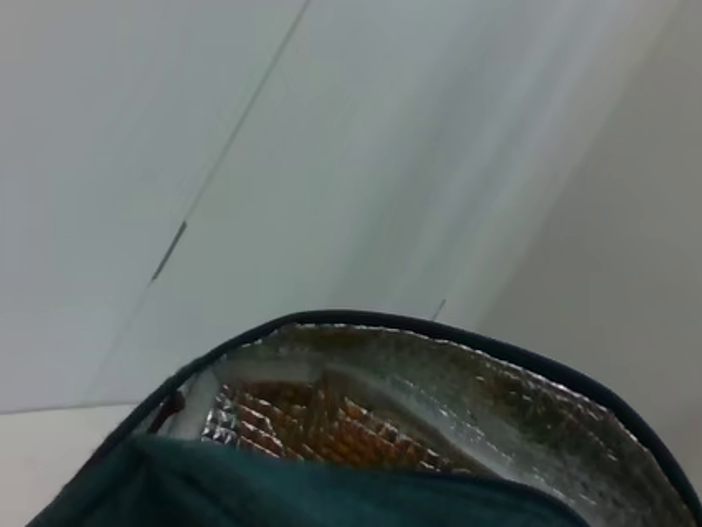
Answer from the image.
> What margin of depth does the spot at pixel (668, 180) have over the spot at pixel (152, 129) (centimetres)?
117 cm
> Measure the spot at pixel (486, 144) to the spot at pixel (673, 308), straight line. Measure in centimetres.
71 cm
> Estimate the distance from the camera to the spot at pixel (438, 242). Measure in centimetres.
122 cm
